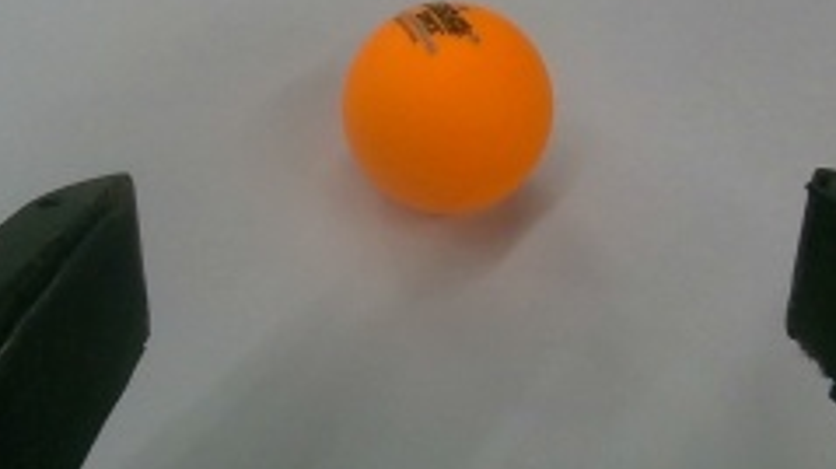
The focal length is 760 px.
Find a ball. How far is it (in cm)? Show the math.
Location: (449, 106)
Opposite edges: (449, 1), (449, 215)
Size in pixels = 215 - 1 = 214 px
True size: about 3.9 cm
Depth = focal length * true size / size in pixels = 760 * 3.9 / 214 = 13.9 cm
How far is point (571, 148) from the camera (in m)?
0.17
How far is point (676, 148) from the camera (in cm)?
17.4
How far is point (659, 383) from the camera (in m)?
0.14
